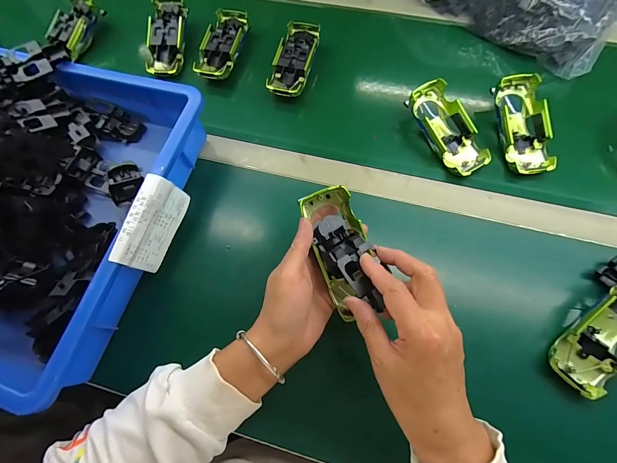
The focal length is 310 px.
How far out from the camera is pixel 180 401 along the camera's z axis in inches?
10.38

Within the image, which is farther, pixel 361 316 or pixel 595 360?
pixel 595 360

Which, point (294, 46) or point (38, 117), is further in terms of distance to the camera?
point (294, 46)

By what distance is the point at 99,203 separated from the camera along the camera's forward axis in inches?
16.05

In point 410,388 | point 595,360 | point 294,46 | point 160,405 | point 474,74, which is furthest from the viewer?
point 474,74

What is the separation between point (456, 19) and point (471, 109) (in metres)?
0.179

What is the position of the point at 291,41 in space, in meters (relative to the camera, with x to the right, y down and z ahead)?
(-0.027, -0.299, 0.483)

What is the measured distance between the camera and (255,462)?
35.5cm

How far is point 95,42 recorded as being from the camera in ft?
1.754

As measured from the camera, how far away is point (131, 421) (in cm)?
26.1

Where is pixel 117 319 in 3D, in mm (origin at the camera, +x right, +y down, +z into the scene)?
(-216, 100, 345)

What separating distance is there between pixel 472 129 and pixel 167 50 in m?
0.478

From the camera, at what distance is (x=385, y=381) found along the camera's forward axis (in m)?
0.239

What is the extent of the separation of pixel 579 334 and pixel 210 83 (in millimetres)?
595

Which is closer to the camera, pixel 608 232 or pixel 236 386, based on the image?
pixel 236 386

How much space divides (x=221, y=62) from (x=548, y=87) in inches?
20.36

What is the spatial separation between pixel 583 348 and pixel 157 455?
0.421 m

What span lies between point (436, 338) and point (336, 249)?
111 mm

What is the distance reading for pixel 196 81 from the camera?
1.644ft

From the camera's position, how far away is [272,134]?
0.476 m

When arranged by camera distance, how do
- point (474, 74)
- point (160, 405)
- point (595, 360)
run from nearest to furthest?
point (160, 405) → point (595, 360) → point (474, 74)

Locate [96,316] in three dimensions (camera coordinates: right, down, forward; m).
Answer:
(-0.205, 0.082, 0.297)

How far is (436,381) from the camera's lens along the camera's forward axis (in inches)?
8.50
